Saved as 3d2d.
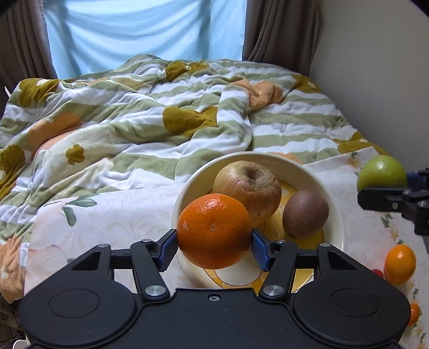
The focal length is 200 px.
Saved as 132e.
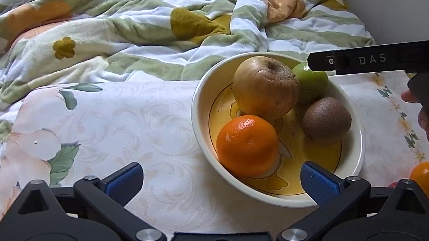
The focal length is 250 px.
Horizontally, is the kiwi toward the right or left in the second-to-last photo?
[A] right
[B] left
A

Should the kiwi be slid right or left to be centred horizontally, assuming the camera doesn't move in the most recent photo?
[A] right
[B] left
B

